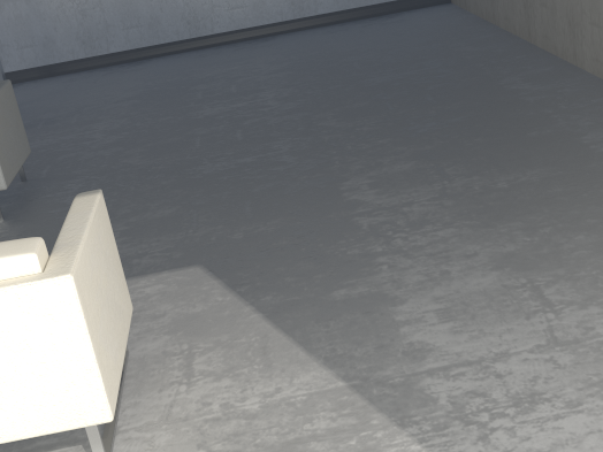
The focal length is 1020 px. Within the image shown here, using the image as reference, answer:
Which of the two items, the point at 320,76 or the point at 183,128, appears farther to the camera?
the point at 320,76

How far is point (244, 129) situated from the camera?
646 centimetres

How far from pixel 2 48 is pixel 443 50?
4.34 metres

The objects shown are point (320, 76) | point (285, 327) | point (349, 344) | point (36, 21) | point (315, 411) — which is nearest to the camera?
point (315, 411)

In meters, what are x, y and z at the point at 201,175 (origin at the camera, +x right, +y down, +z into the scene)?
(-0.54, -0.27, 5.60)

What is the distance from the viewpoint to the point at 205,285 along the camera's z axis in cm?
403

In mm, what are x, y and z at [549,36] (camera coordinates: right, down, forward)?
(1679, -1279, 6993)

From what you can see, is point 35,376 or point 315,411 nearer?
point 35,376

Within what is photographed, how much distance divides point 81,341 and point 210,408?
0.55 meters

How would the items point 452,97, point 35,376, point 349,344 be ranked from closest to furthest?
point 35,376 < point 349,344 < point 452,97

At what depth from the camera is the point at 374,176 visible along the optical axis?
5.02 m

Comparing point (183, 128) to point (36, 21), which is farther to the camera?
point (36, 21)

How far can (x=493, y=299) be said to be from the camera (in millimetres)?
3440

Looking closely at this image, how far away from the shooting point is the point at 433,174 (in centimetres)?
489

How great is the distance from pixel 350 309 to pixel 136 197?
2168 mm

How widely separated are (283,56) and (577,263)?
5460 mm

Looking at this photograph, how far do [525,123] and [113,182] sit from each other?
7.50 feet

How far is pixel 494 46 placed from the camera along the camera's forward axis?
24.9 feet

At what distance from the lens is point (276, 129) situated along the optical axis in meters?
6.31

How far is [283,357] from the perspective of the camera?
10.8ft

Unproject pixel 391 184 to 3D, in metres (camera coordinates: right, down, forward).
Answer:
(0.43, -0.19, 4.86)

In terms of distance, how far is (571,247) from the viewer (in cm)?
375

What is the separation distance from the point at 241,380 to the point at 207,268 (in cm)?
107
